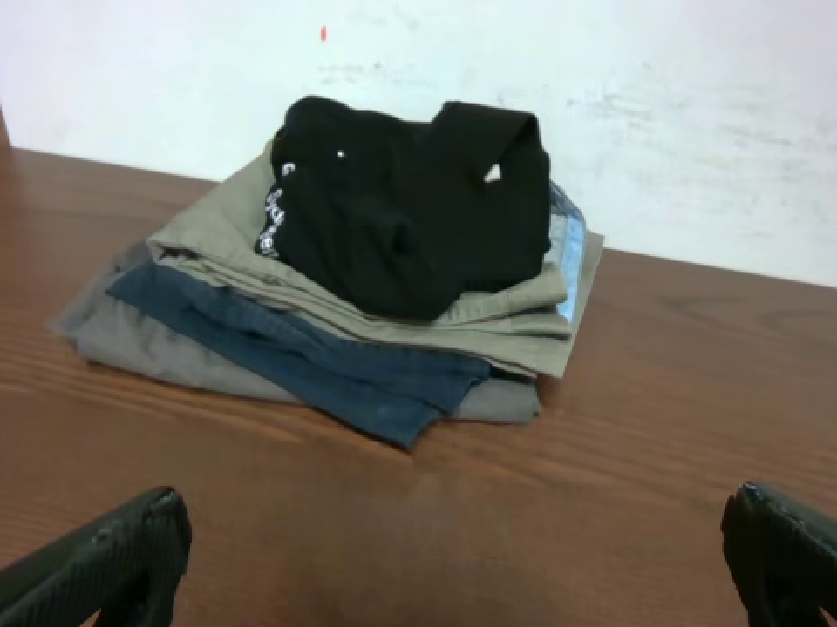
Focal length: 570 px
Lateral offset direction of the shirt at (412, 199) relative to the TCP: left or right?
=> left
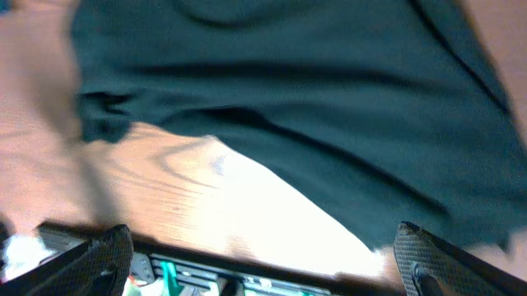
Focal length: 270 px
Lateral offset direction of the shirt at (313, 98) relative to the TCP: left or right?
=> right
